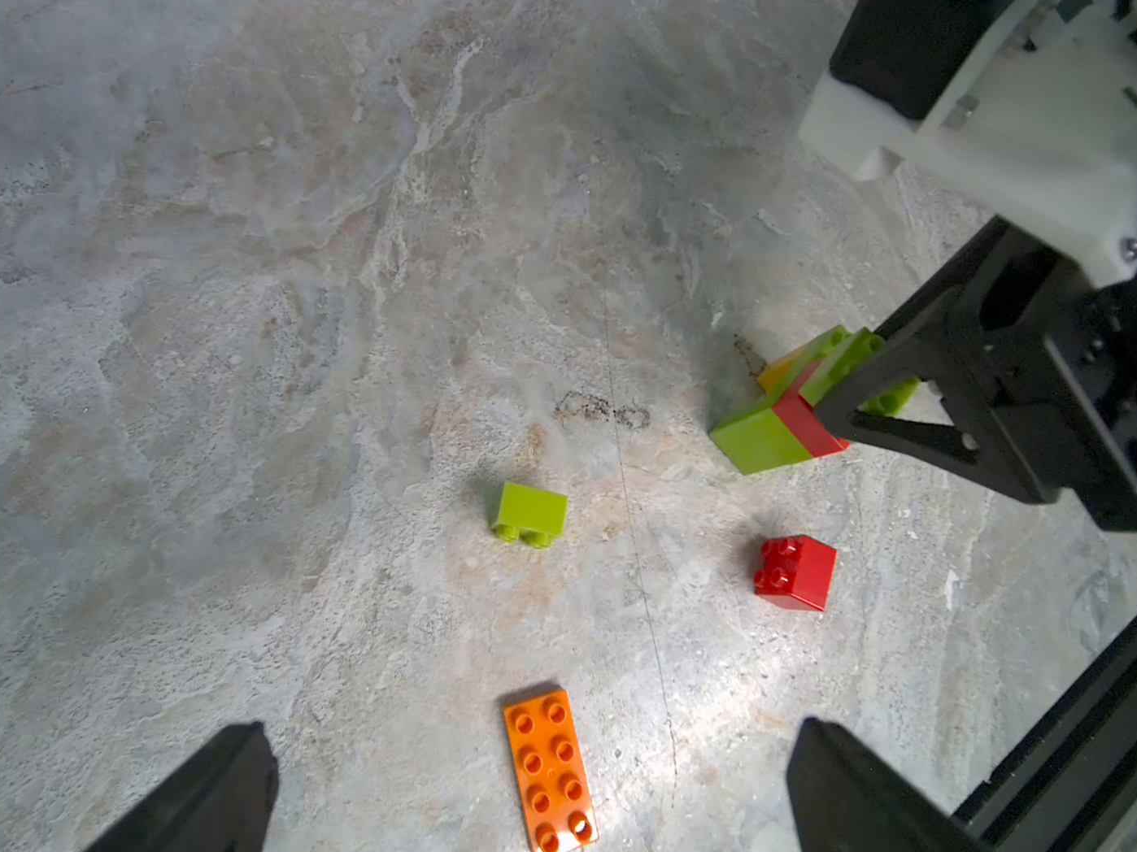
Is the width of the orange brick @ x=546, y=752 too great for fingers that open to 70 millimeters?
no
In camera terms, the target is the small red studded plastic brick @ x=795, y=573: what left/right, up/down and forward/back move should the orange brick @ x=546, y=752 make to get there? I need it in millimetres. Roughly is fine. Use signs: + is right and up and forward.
(127, 74, 19)
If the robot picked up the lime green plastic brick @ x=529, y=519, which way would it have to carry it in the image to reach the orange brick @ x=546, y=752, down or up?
down
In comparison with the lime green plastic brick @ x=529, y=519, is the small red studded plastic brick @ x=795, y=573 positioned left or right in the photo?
right
